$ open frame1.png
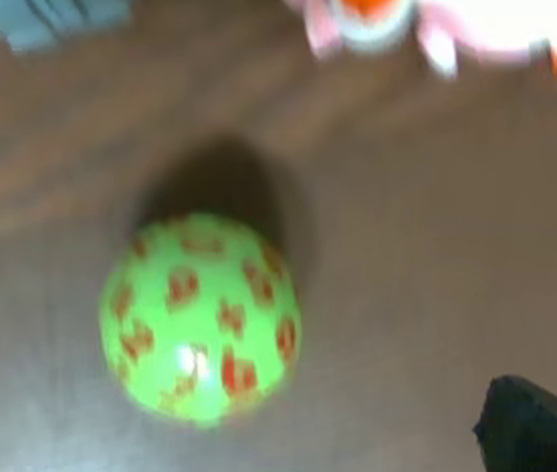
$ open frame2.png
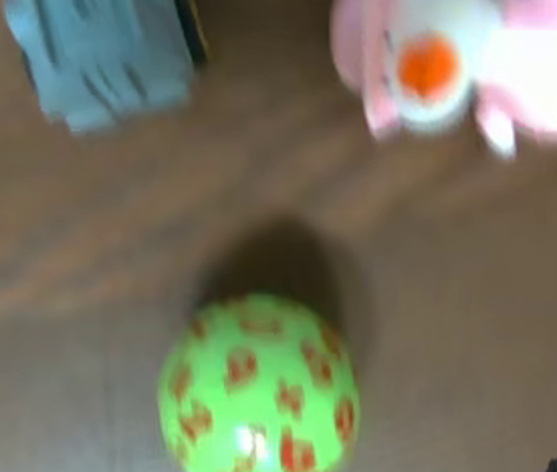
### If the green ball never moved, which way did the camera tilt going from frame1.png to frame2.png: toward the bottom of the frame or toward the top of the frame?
toward the top of the frame

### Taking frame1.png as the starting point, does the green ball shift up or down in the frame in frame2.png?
down

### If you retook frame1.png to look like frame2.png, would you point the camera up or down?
up

